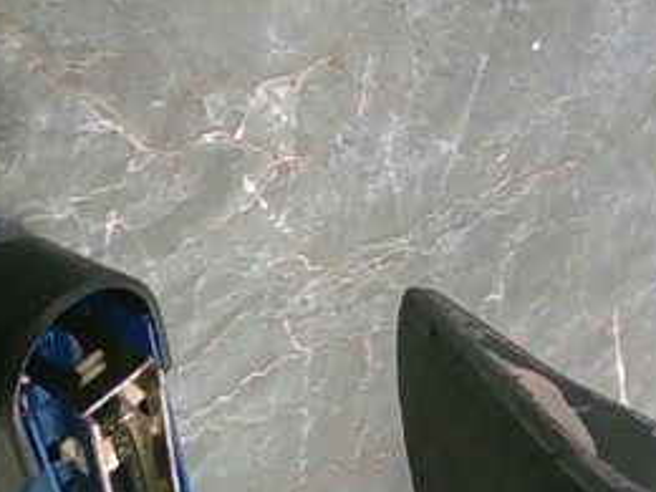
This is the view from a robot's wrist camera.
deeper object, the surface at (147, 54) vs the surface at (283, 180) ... surface at (283, 180)
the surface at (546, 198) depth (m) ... 0.297
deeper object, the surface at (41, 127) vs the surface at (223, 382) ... surface at (223, 382)
